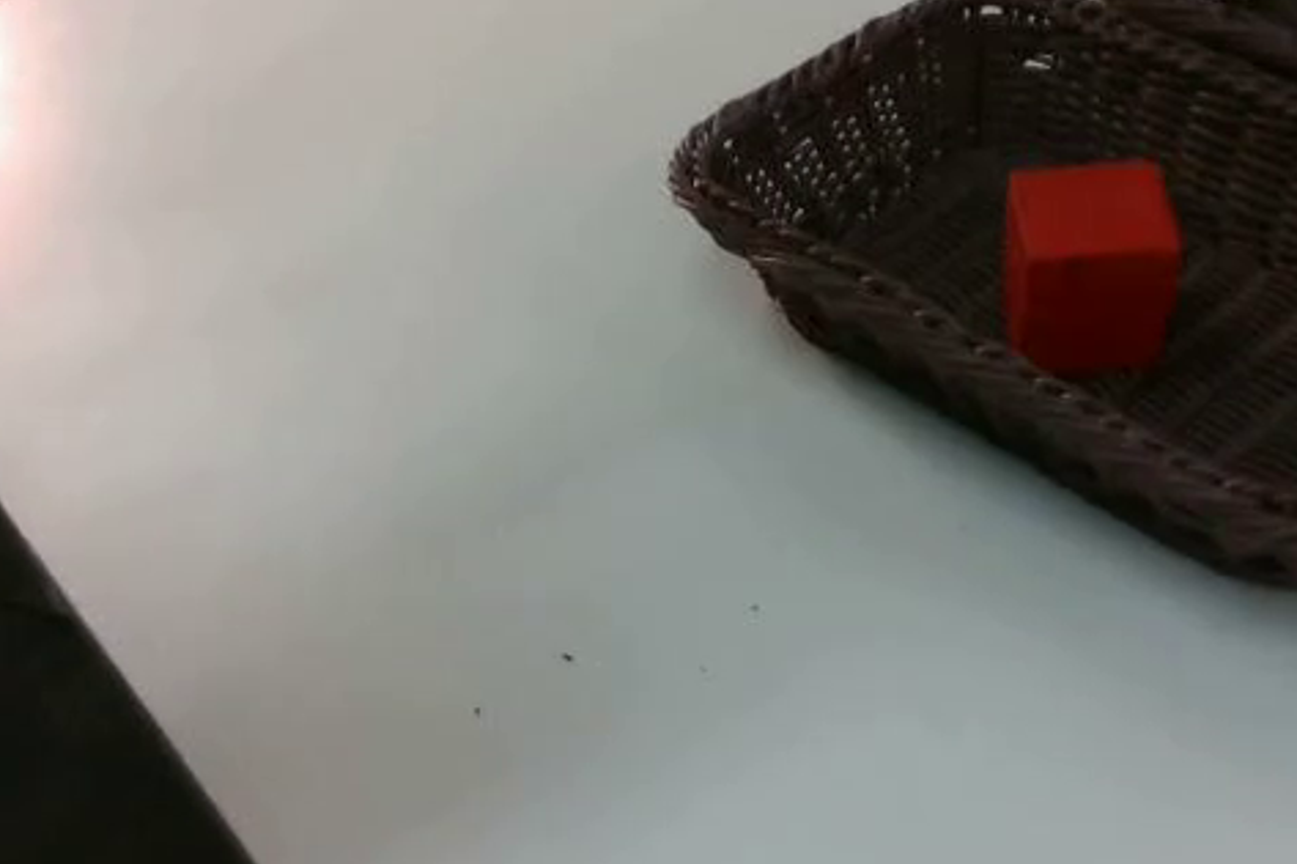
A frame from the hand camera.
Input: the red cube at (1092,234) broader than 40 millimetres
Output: Yes
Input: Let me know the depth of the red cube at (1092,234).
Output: 55.1 centimetres
